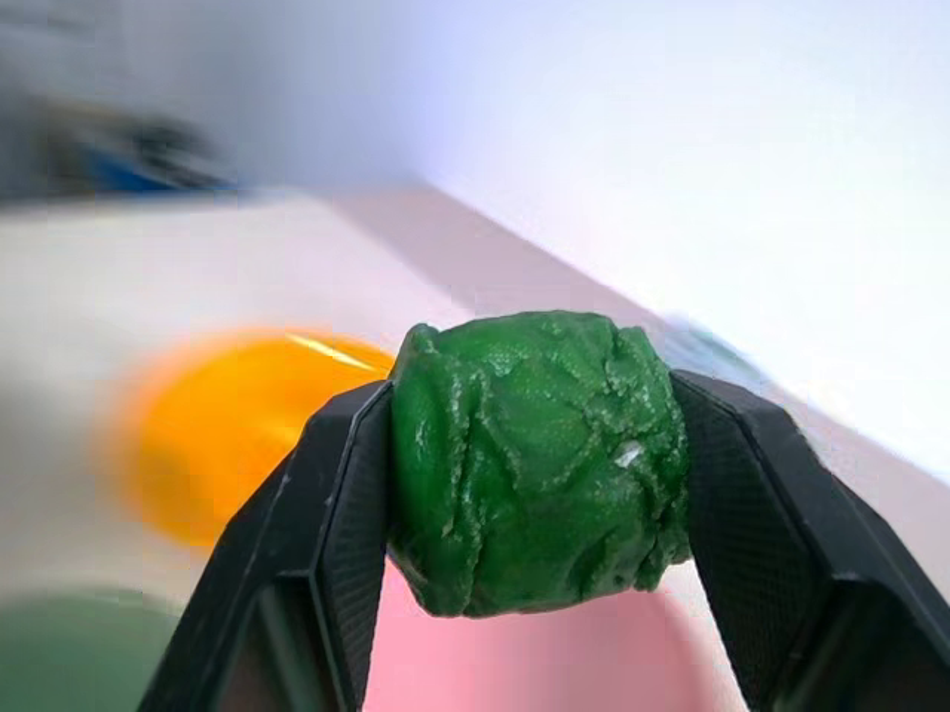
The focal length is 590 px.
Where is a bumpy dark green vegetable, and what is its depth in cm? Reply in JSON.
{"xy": [542, 460], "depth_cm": 8.0}
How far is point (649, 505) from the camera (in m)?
0.08
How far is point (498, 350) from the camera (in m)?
0.09
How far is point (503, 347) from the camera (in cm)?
9.0
